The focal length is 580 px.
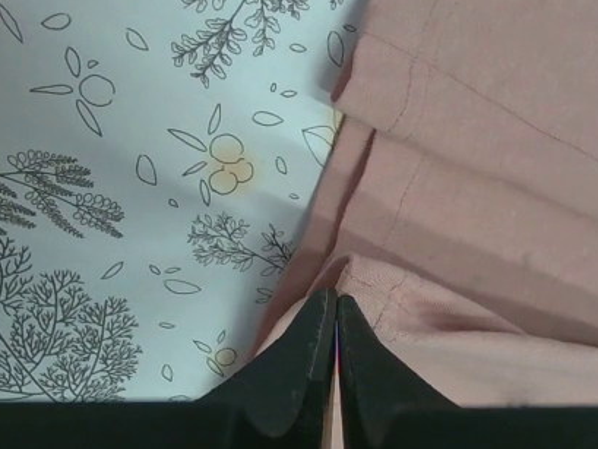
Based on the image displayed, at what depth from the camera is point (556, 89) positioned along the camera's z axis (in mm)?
190

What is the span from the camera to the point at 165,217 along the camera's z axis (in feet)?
0.55

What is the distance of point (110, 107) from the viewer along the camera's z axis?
0.15 meters

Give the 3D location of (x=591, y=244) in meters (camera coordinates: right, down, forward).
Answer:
(0.122, 0.009, 0.231)

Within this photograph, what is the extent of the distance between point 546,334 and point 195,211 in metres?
0.17

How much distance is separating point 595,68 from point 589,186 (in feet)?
0.15

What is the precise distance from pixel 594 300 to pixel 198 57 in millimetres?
198

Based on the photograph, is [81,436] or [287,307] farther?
[287,307]

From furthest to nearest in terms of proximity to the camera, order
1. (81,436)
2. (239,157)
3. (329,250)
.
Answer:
(329,250), (239,157), (81,436)

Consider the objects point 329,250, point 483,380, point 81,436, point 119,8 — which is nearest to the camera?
point 81,436

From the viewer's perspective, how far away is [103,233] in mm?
163

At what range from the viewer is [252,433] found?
0.130ft

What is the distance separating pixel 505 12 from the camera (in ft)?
0.56

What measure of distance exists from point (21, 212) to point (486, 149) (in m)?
0.14

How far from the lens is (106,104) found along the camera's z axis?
5.90 inches

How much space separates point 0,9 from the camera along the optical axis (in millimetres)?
134

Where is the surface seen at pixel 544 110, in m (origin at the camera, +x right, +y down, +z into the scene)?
(0.084, -0.039, 0.191)

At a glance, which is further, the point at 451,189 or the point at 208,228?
the point at 451,189

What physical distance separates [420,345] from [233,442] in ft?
0.59

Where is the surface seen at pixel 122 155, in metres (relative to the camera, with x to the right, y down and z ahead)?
(-0.047, -0.018, 0.156)

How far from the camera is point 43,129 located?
147 millimetres

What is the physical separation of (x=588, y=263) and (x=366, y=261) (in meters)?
0.12
